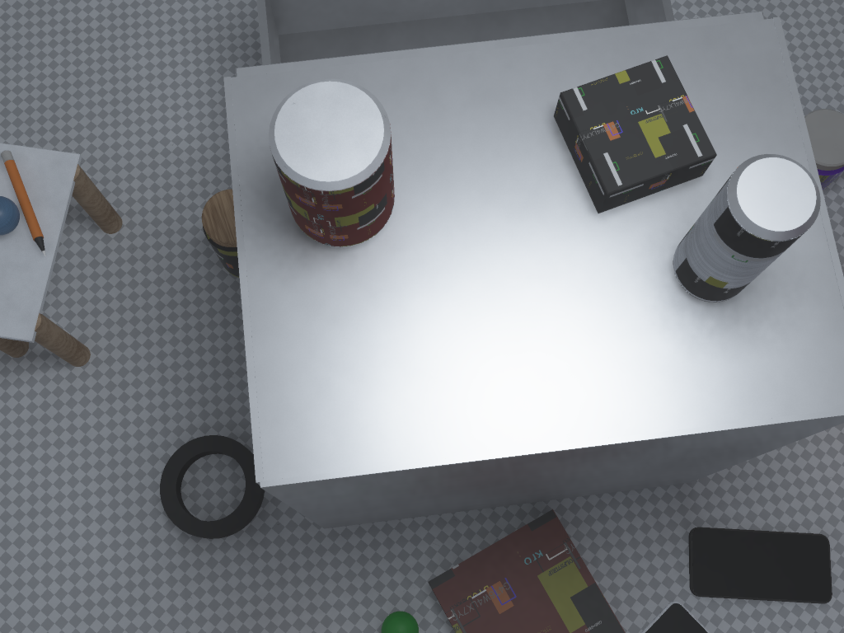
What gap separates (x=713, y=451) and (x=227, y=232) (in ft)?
1.803

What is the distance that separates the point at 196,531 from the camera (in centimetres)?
107.8

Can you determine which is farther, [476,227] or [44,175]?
[44,175]

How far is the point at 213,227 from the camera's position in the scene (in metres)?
1.064

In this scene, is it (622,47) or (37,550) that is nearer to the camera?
(622,47)

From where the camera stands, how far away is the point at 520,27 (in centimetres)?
108.6

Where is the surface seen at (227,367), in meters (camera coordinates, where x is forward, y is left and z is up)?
(1.150, 0.225, -0.058)

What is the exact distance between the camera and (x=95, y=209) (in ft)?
3.672

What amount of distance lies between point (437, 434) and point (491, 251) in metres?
0.134

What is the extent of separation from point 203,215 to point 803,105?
744 millimetres

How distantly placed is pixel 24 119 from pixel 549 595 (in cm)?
84.2

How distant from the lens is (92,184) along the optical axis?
108.8 centimetres

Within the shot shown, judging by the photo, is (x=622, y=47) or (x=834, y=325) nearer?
(x=834, y=325)

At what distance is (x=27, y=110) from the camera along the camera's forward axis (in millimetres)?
1234

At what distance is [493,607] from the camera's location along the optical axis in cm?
105.0

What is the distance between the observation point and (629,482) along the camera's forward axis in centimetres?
100.5

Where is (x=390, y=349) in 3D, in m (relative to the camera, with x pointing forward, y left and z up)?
(0.678, 0.022, -0.023)
